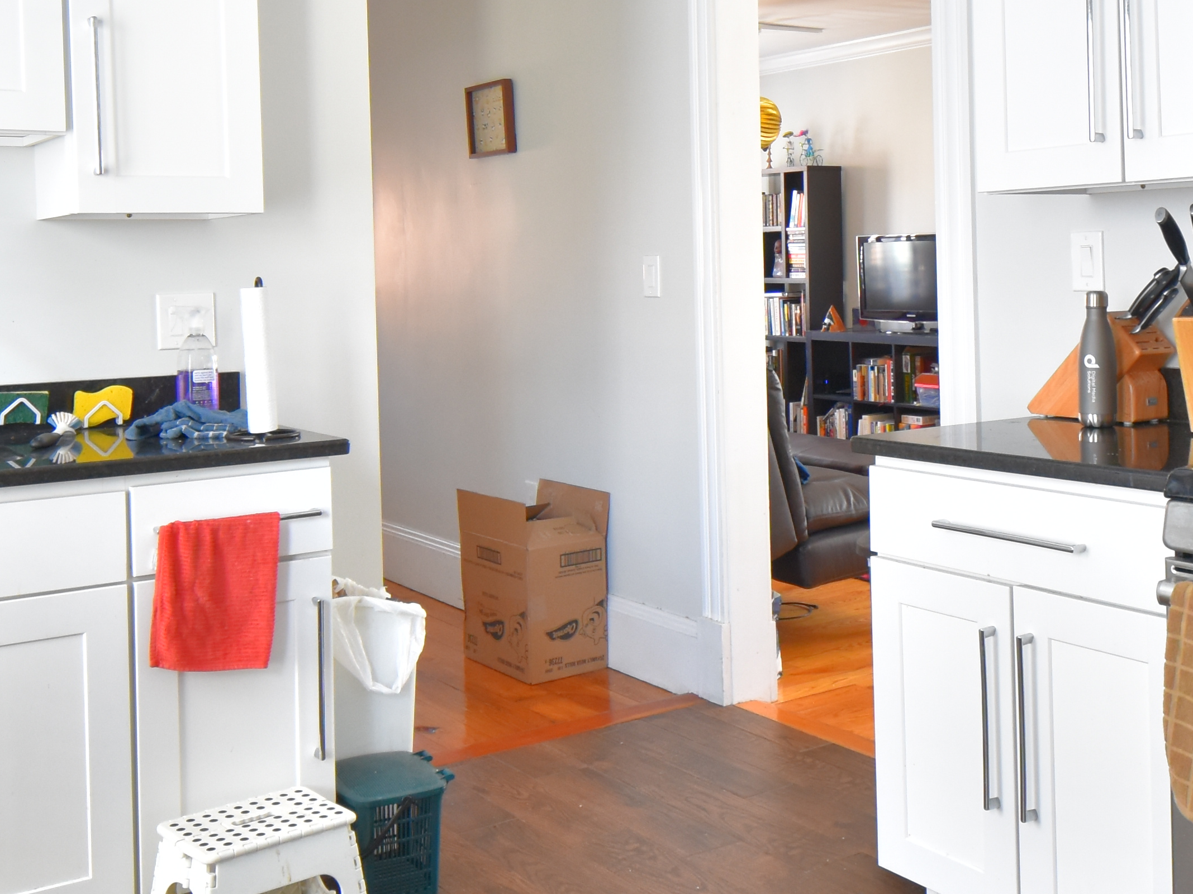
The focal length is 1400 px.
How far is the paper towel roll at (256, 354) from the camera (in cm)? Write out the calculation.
Edges: (248, 285), (262, 433)
Actual span ≈ 29.4 cm
Span in the image = √((262 - 248)² + (433 - 285)²) = 149 px
Distance = focal length × actual span / span in the image = 1400 × 29.4 / 149 = 276.2 cm
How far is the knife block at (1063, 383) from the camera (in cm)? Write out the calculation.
Edges: (1027, 405), (1168, 405)
Actual span ≈ 27.9 cm
Span in the image = 1168 - 1027 = 141 px
Distance = focal length × actual span / span in the image = 1400 × 27.9 / 141 = 277.0 cm
